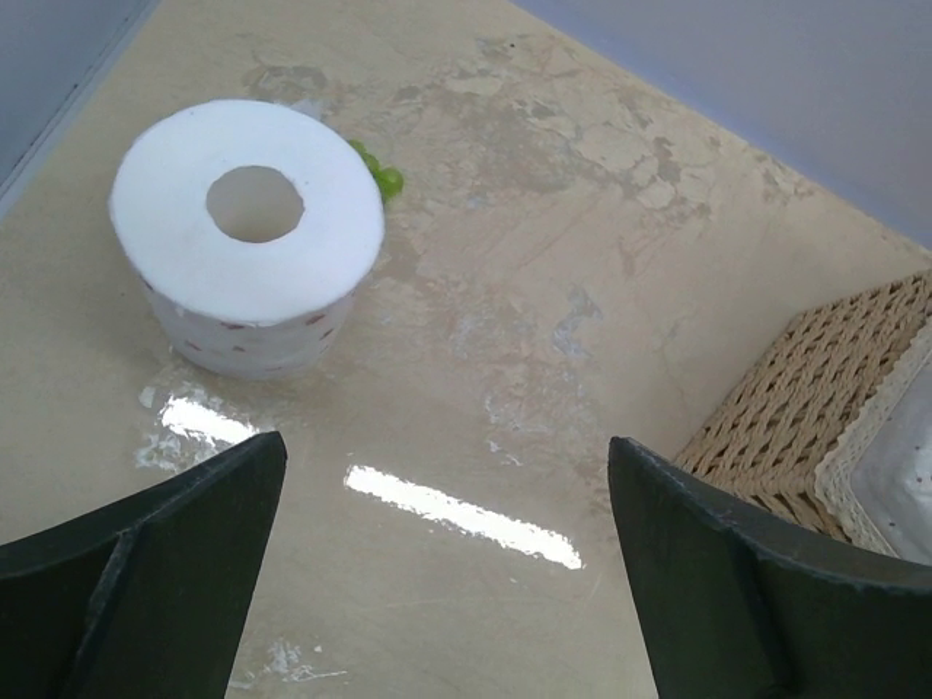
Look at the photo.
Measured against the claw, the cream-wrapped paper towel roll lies left.
